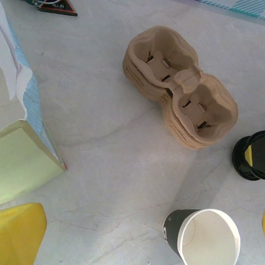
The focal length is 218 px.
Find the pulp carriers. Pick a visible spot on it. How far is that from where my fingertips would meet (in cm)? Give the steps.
Where the fingertips would meet: pixel (154, 215), depth ≈ 9.3 cm
Pulp carriers: pixel (180, 85), depth ≈ 34.0 cm
Forward = object depth − fingertip depth = 34.0 − 9.3 = 24.7 cm
Right of the fingertips ≈ 4.3 cm
Down from the fingertips ≈ -11.0 cm
Distance = √(forward² + right² + down²) = √(24.7² + 4.3² + (-11.0)²) = 27.4 cm
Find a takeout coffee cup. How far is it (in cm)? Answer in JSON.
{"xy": [208, 240], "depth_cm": 35.0}
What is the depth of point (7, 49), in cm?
12.4
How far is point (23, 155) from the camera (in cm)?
14.3
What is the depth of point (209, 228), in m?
0.355
